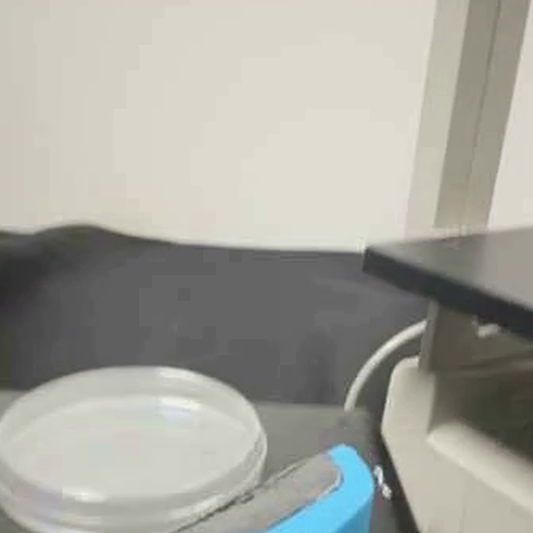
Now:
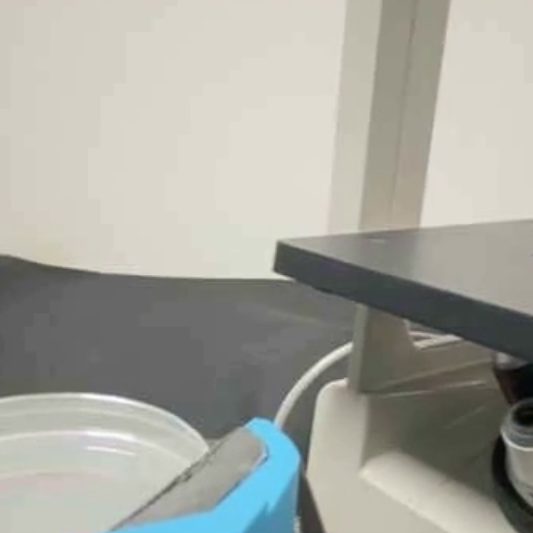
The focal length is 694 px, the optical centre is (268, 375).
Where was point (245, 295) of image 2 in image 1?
[316, 269]
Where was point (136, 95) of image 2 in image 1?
[218, 72]
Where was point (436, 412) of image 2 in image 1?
[495, 390]
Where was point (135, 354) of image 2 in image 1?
[215, 324]
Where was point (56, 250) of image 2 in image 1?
[138, 221]
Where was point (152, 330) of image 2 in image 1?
[230, 301]
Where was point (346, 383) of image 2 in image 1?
[418, 362]
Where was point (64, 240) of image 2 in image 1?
[145, 212]
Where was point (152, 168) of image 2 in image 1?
[230, 143]
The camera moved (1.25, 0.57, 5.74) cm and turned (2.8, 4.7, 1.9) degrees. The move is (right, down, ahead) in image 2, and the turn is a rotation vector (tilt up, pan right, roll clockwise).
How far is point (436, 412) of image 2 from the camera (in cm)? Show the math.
Same point in image 1: (495, 390)
Lens distortion: small
With the camera's turn undone = (495, 390) rotated by (-2.8, -4.7, -1.9) degrees = (435, 417)
Parallax in y = 417 - 412 = 5 px, too small to triangulate
Depth by eye ≈ 29.6 cm
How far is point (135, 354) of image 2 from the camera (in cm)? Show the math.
Same point in image 1: (215, 324)
Lens distortion: small
With the camera's turn undone = (215, 324) rotated by (-2.8, -4.7, -1.9) degrees = (156, 360)
Parallax in x = 156 - 135 = 21 px
Pixels from centre = 156 - 268 = -112 px
Depth = (focal length * move right - pixels from centre * move ahead) / parallax = (694 * 1.25 - (-112) * 5.74) / 21 = (867.5 - (-642.88)) / 21 = 1510.38 / 21 = 71.9 cm
